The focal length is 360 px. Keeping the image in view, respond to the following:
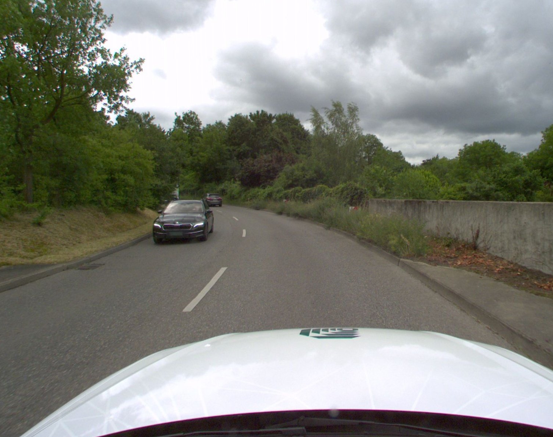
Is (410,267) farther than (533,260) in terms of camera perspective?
Yes

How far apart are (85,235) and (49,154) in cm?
460

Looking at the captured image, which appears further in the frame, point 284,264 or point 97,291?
point 284,264

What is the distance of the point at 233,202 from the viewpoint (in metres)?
44.3

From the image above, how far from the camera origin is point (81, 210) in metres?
16.2

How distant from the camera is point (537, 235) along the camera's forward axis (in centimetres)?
533

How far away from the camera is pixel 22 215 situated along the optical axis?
42.7ft

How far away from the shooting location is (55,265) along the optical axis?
8.75m

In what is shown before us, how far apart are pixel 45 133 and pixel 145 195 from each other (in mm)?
9239

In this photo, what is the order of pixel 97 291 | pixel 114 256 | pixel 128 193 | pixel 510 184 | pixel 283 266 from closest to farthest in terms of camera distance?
pixel 97 291, pixel 283 266, pixel 114 256, pixel 128 193, pixel 510 184

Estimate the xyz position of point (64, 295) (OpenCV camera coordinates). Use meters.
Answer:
(-3.43, 1.22, 6.55)

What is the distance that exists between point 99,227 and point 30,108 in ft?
16.4

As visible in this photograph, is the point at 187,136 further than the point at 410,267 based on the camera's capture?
Yes

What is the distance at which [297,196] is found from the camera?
92.3 ft

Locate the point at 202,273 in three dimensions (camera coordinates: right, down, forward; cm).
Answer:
(-144, 109, 769)

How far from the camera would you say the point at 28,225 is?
11873mm

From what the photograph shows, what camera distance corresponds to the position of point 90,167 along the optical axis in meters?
15.7

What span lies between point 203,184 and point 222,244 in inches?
1923

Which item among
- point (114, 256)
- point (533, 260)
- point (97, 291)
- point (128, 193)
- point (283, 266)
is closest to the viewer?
point (533, 260)

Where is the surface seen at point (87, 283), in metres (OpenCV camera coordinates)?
(-3.48, 1.17, 7.39)

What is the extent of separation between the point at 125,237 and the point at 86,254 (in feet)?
12.2

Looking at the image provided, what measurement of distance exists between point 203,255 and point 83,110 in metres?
8.49

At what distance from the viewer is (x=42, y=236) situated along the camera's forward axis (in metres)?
11.6
